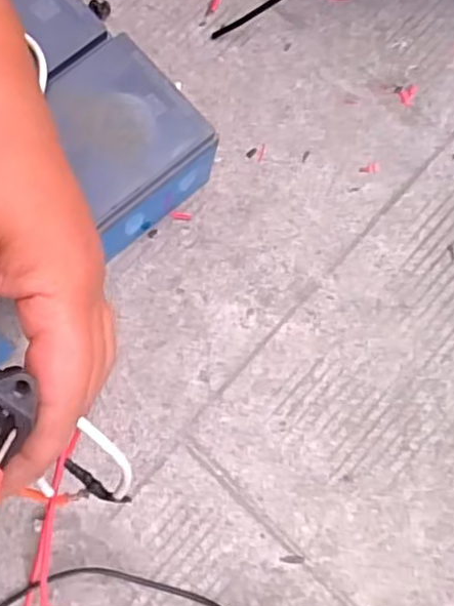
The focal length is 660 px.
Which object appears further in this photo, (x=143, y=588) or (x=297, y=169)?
(x=297, y=169)

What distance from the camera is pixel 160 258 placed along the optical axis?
0.496 metres

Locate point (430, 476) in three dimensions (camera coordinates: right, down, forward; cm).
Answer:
(13.4, 11.3, 49.8)

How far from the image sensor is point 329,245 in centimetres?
51.4

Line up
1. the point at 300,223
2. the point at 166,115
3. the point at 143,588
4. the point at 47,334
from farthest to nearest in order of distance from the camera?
the point at 300,223 → the point at 143,588 → the point at 166,115 → the point at 47,334

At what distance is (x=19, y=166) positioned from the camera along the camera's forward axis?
0.666ft

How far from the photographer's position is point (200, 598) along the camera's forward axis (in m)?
0.467

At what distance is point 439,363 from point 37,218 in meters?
0.377

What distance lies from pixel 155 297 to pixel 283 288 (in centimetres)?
9.6

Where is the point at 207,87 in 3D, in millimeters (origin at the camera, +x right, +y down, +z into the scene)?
(-16, -176, 518)

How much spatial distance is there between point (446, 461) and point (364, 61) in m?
0.310

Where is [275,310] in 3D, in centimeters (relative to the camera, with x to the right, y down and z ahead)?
(3.3, 0.2, 50.3)

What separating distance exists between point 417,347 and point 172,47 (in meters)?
0.300

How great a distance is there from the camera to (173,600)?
466mm

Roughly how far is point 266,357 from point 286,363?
0.014 metres

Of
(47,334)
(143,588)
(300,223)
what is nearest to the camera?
(47,334)

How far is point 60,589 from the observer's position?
1.502 ft

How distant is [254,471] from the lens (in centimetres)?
48.5

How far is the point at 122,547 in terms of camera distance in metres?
0.467

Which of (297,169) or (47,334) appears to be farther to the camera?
(297,169)

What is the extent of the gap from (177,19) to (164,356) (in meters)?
0.279

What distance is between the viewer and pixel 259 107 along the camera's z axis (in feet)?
1.715

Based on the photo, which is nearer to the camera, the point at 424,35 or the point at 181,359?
the point at 181,359
